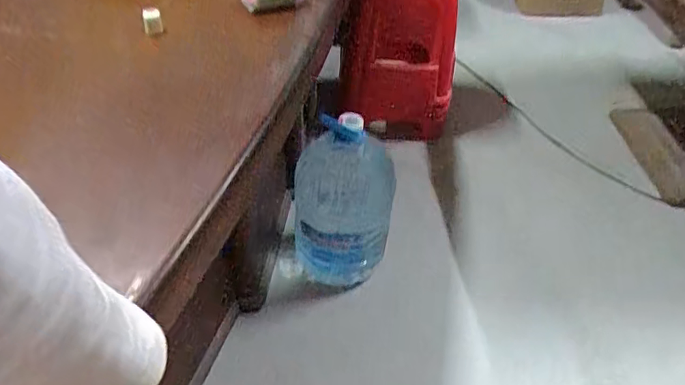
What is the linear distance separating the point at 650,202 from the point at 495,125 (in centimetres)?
62.8

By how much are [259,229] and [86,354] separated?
1313 millimetres

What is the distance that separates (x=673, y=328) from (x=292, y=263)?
1048mm

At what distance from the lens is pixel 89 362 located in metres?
0.263

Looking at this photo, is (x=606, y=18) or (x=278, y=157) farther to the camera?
(x=606, y=18)

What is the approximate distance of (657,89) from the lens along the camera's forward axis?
1.798m

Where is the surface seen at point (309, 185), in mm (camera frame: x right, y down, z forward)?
(-89, -19, 1454)

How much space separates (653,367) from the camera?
140.0 cm

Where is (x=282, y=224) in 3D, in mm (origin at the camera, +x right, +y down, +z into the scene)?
(-168, 91, 1525)

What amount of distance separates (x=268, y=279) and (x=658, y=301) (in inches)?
43.97

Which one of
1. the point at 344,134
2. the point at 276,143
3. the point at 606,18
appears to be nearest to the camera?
the point at 344,134

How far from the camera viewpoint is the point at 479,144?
220.4 centimetres

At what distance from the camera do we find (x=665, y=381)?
4.483 ft

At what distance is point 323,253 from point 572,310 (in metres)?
0.768

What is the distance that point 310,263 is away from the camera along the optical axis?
4.907ft

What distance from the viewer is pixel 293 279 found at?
1.576 meters

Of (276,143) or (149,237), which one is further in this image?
(276,143)

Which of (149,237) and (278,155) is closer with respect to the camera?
(149,237)

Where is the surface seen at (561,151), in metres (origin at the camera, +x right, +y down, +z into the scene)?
(0.772, -0.146, 1.913)

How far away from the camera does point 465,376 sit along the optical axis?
170.9cm

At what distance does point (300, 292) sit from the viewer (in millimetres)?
1628

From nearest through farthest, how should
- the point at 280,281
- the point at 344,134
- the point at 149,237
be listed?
the point at 149,237 < the point at 344,134 < the point at 280,281

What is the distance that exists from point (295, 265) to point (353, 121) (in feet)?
1.634
